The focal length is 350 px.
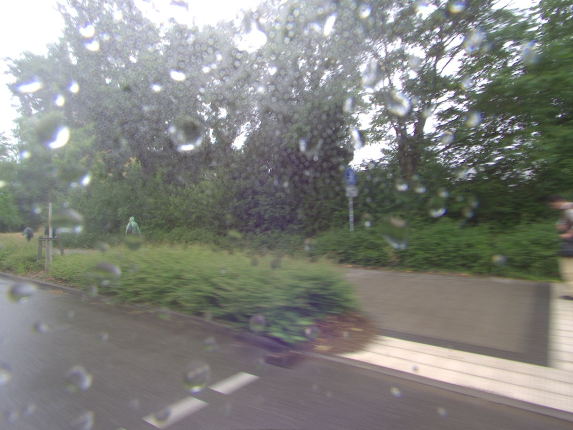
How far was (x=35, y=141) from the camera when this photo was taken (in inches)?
424

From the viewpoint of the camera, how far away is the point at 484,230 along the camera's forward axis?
974 centimetres

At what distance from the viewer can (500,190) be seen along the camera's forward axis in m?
10.1

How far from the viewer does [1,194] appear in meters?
42.4

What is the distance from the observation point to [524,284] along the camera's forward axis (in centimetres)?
797

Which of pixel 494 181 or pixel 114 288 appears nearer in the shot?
pixel 114 288

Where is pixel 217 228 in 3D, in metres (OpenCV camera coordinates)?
(-3.07, 0.58, 15.40)

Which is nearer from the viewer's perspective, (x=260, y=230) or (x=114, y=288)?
(x=114, y=288)

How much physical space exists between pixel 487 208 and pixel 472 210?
38 cm

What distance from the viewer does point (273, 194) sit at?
1402cm

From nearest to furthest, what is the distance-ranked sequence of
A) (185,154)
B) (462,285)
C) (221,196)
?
1. (462,285)
2. (221,196)
3. (185,154)

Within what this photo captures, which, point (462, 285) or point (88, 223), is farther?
point (88, 223)

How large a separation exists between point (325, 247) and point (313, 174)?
513 cm

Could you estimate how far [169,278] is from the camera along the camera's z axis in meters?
6.21

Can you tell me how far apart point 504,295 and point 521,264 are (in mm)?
2174

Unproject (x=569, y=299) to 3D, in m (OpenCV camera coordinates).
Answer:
(5.03, 1.45, 6.50)

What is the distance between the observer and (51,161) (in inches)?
438

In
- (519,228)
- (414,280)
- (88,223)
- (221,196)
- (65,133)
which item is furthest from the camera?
(88,223)

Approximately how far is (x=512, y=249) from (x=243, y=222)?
9594 mm

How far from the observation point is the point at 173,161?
29.6 meters

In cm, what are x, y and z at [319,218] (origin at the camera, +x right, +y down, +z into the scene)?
(132, 12, 1420)

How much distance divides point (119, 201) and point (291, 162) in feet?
36.2

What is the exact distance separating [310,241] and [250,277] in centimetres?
789
